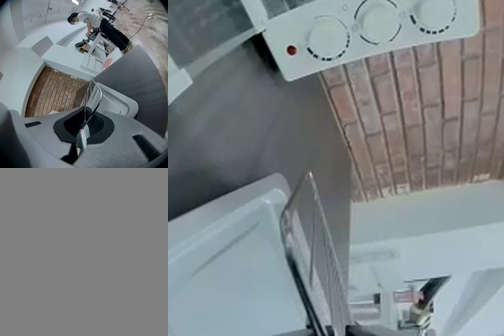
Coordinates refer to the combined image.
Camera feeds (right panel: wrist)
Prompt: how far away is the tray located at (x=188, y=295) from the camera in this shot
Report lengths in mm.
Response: 122

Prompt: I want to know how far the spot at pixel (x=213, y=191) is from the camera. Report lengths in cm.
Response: 17.3

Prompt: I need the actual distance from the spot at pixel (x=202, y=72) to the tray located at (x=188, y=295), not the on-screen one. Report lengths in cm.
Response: 18.2

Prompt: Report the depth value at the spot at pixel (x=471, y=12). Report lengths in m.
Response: 0.226

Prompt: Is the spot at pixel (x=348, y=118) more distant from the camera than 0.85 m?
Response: No

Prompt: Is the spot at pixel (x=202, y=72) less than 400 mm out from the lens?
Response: Yes

